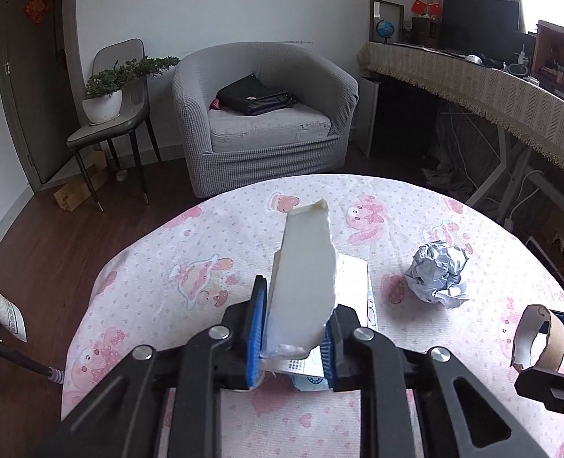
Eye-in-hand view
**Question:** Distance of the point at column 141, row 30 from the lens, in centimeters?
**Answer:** I'd estimate 94.4 cm.

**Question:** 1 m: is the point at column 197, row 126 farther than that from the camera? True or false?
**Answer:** false

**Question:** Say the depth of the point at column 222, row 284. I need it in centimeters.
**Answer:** About 20.3 cm.

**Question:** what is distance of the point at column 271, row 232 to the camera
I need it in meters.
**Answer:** That's 0.247 m.

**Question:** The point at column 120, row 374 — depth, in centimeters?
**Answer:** 5.6 cm or so.

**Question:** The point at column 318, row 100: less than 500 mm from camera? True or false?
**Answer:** false

